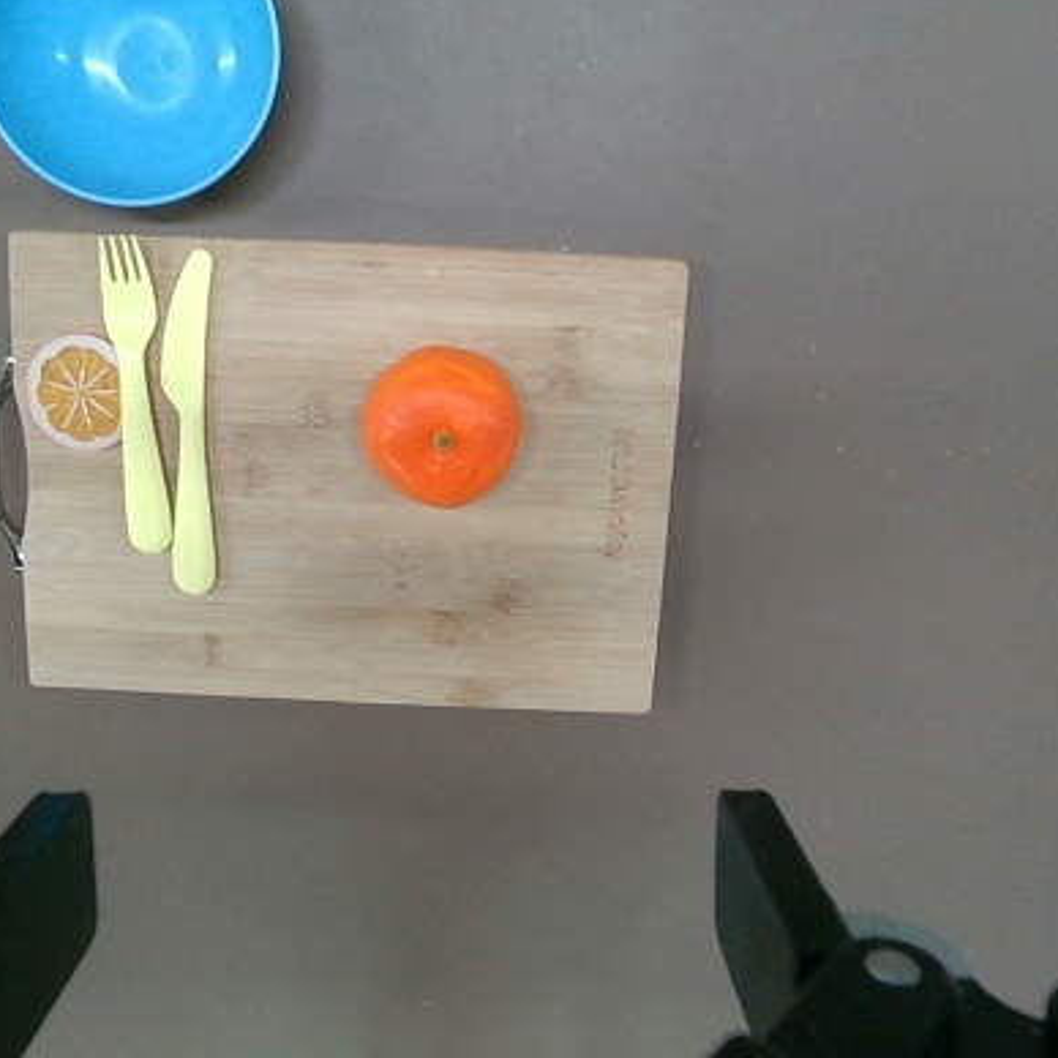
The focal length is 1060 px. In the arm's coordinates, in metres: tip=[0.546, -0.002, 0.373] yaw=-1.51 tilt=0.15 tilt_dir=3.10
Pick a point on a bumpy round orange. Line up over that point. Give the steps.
Bumpy round orange: pixel (445, 410)
Spot straight below the gripper: (461, 389)
Offset right in the image: about -0.008 m
Offset up in the image: about -0.009 m
Image right, in the arm's axes = (cos(yaw), sin(yaw)) = (cos(-1.51), sin(-1.51)) = (0.061, -0.998)
Image up, in the arm's axes = (-sin(yaw), cos(yaw)) = (0.998, 0.061)
Move = offset right * image right + offset up * image up = -0.008 * (0.061, -0.998) + (-0.009) * (0.998, 0.061) = (-0.009, 0.007) m
New position = tip + move = (0.546, -0.002) + (-0.009, 0.007) = (0.537, 0.005) m
Length of the move = sqrt((-0.009)^2 + 0.007^2) = 0.011 m
Lined up already (within 0.02 m)? 0.011 < 0.02, so yes
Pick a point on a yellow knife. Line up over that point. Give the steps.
Yellow knife: pixel (189, 306)
Spot straight below the gripper: (461, 389)
Offset right in the image: about -0.134 m
Offset up in the image: about 0.032 m
Image right, in the arm's axes = (cos(yaw), sin(yaw)) = (cos(-1.51), sin(-1.51)) = (0.061, -0.998)
Image up, in the arm's axes = (-sin(yaw), cos(yaw)) = (0.998, 0.061)
Move = offset right * image right + offset up * image up = -0.134 * (0.061, -0.998) + 0.032 * (0.998, 0.061) = (0.024, 0.136) m
New position = tip + move = (0.546, -0.002) + (0.024, 0.136) = (0.570, 0.134) m
Length of the move = sqrt(0.024^2 + 0.136^2) = 0.138 m
Lined up already (within 0.02 m)? 0.138 >= 0.02, so no
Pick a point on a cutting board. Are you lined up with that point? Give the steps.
Cutting board: pixel (361, 595)
Spot straight below the gripper: (461, 389)
Offset right in the image: about -0.057 m
Offset up in the image: about -0.120 m
Image right, in the arm's axes = (cos(yaw), sin(yaw)) = (cos(-1.51), sin(-1.51)) = (0.061, -0.998)
Image up, in the arm's axes = (-sin(yaw), cos(yaw)) = (0.998, 0.061)
Move = offset right * image right + offset up * image up = -0.057 * (0.061, -0.998) + (-0.120) * (0.998, 0.061) = (-0.123, 0.050) m
New position = tip + move = (0.546, -0.002) + (-0.123, 0.050) = (0.423, 0.048) m
Length of the move = sqrt((-0.123)^2 + 0.050^2) = 0.133 m
Lined up (within 0.02 m)? 0.133 >= 0.02, so no
